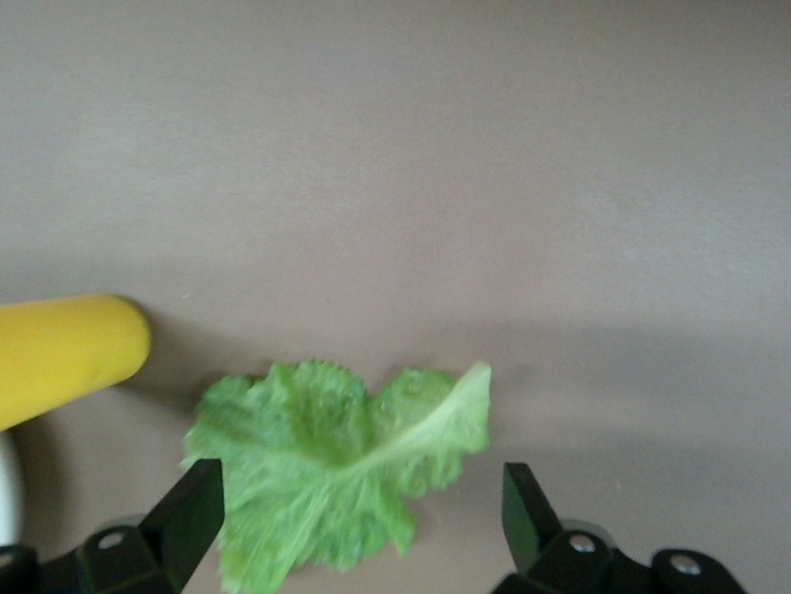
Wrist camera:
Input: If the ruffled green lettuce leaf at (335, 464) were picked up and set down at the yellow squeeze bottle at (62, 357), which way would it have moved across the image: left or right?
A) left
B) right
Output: A)
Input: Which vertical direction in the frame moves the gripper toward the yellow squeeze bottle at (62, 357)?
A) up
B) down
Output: A)
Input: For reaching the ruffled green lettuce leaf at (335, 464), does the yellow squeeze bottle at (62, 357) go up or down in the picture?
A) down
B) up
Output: A)
